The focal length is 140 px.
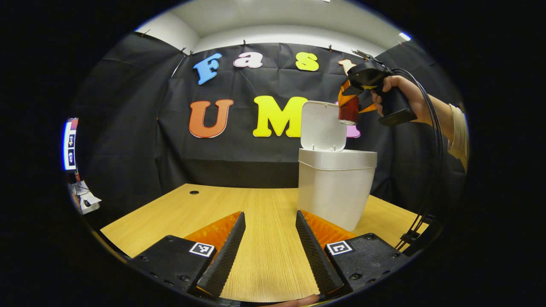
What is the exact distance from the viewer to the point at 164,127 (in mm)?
676

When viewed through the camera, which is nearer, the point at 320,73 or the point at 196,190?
the point at 196,190

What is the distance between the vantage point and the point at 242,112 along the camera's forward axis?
0.739 m

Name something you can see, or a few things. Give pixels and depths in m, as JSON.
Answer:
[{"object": "wooden desktop", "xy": [260, 238], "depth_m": 0.306}, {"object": "white desktop garbage bin", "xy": [336, 187], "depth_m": 0.258}]

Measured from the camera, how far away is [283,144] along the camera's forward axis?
0.747 meters

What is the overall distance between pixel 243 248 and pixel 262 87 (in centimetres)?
90.3

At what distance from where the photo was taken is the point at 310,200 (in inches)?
11.98

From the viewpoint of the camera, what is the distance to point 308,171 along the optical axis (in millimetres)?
325

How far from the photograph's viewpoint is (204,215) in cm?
39.2

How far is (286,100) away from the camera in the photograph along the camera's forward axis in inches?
29.84

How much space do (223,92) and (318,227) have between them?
0.895 meters

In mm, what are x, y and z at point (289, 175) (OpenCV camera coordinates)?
(101, 112, 743)

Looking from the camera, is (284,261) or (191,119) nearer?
(284,261)

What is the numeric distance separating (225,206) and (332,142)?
19.09 inches

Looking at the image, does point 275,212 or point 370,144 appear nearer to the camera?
point 275,212

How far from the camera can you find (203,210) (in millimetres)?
432

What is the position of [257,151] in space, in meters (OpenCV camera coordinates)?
(-0.072, -0.040, 0.734)

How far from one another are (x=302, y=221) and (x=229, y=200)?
1.635 ft
